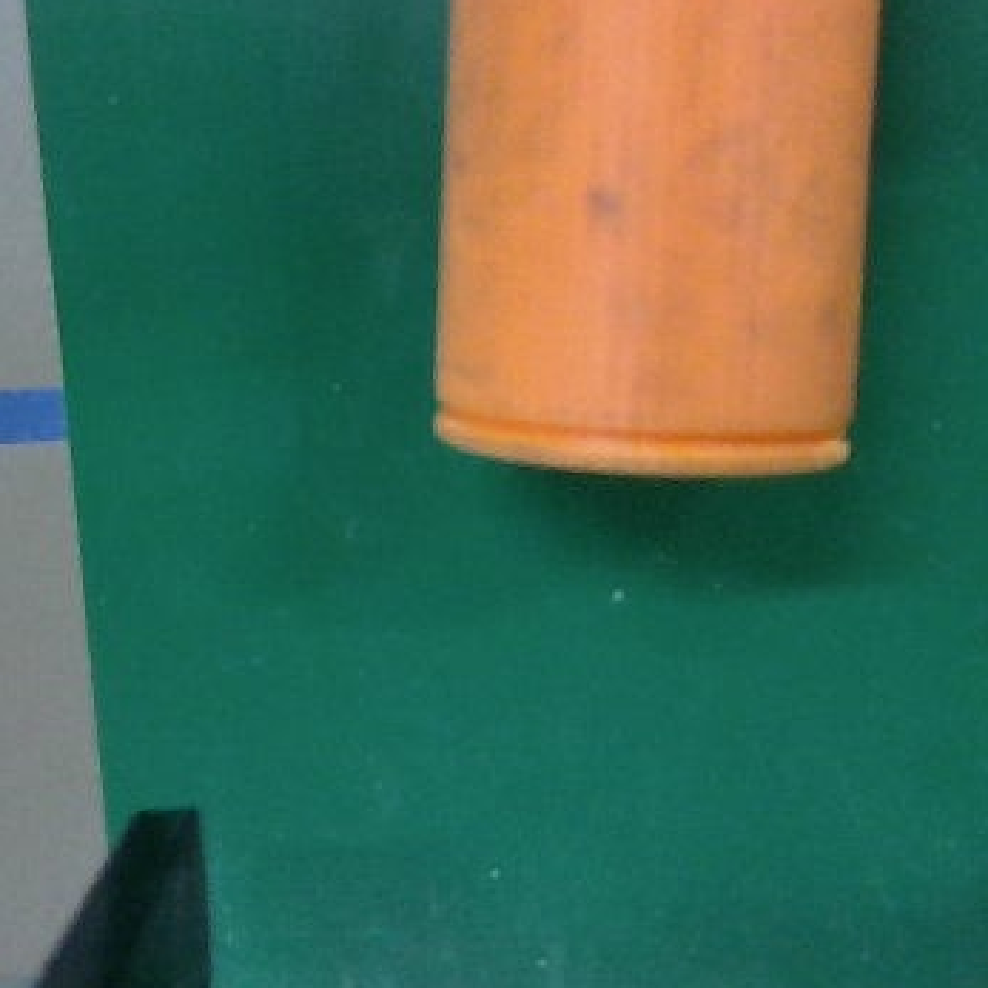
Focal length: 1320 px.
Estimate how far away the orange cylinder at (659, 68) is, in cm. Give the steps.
Actual size: about 4.4 cm
Edges: (451, 59), (872, 79)
Size in the image = sqrt((872 - 451)^2 + (79 - 59)^2) = 421 px
Distance from the camera = focal length * actual size / size in the image = 1320 * 4.4 / 421 = 13.8 cm
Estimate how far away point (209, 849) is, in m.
0.172
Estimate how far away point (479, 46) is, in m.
0.138
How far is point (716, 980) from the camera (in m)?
0.169
